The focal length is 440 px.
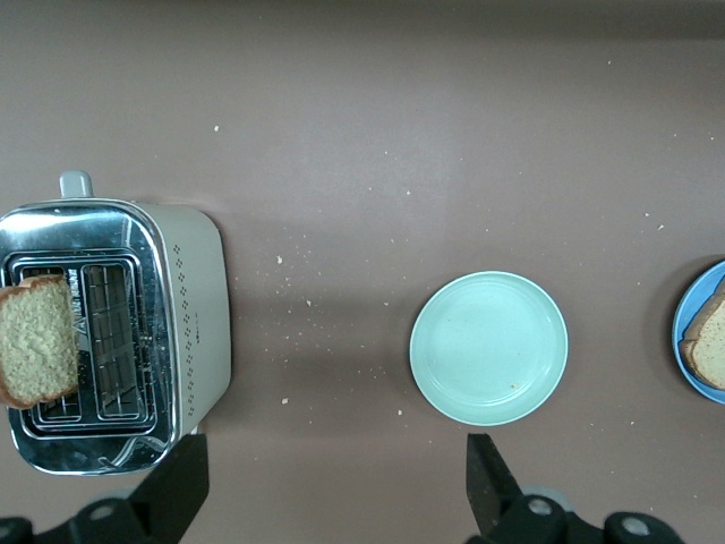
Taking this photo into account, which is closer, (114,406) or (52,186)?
(114,406)

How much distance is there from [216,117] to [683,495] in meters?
0.79

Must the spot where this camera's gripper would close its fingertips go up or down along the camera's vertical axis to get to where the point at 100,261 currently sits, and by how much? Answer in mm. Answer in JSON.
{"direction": "up", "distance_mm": 75}

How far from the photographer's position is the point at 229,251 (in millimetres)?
551

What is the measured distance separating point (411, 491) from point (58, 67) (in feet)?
2.29

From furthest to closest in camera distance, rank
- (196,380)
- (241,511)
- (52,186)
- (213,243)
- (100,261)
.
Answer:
(241,511)
(52,186)
(213,243)
(196,380)
(100,261)

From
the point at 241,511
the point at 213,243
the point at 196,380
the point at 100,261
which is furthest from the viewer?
the point at 241,511

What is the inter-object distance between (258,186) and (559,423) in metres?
0.50

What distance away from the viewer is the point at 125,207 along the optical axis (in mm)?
368

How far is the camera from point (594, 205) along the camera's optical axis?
0.55 metres

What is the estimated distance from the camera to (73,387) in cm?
38.6

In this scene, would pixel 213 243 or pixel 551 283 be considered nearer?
pixel 213 243

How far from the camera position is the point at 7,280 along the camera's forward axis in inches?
14.61

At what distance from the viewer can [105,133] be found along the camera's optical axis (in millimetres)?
534

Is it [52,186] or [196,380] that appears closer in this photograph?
[196,380]

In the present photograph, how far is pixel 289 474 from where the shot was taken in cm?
58.8

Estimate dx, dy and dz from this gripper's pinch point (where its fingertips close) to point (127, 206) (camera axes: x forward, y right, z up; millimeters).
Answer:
(206, -192, 122)

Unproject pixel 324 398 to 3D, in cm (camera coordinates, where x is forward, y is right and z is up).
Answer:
(57.5, -5.4, -15.9)

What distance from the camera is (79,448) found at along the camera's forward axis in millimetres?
390

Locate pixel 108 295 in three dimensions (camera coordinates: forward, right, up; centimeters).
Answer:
(39.5, -23.3, -1.7)

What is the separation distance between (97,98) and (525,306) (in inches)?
23.08

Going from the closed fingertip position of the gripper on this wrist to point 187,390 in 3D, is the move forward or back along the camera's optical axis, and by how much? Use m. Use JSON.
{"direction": "forward", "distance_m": 0.246}

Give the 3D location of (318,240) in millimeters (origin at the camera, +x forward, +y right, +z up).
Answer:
(551, -59, 45)

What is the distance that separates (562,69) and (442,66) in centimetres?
14.7

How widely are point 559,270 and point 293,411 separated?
389 millimetres

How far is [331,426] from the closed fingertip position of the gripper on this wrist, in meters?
0.44

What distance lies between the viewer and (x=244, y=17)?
1.703 feet
